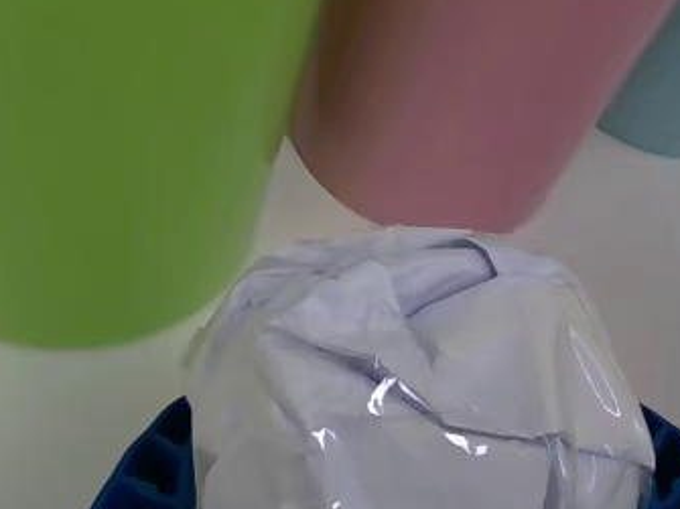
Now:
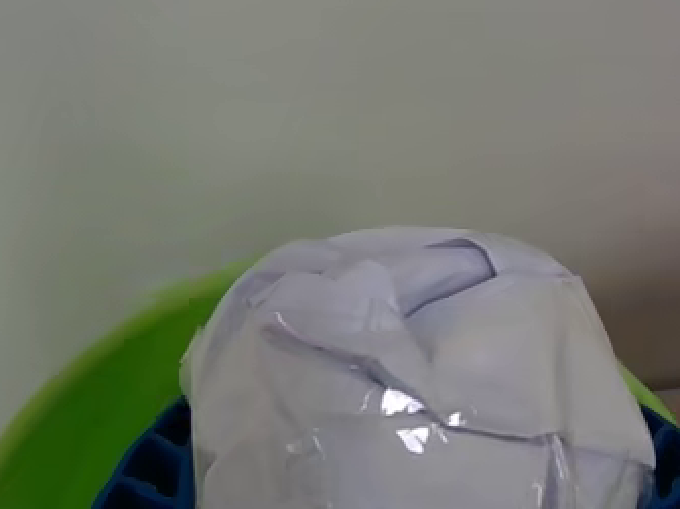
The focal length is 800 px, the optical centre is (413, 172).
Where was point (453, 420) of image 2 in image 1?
moved
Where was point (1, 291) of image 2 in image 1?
out of view
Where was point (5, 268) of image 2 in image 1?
out of view
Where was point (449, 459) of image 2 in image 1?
moved
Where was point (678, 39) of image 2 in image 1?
out of view
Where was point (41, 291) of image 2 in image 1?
out of view
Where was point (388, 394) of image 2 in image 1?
moved
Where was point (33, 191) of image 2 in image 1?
out of view
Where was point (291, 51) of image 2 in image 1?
out of view
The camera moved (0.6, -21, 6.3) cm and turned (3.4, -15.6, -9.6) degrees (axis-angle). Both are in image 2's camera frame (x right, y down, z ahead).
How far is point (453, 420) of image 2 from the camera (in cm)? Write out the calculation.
In image 1: it moved, so can't triangulate
Depth ≈ 9.3 cm
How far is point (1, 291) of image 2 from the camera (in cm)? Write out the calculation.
In image 1: out of view, so can't triangulate
Depth ≈ 27.8 cm
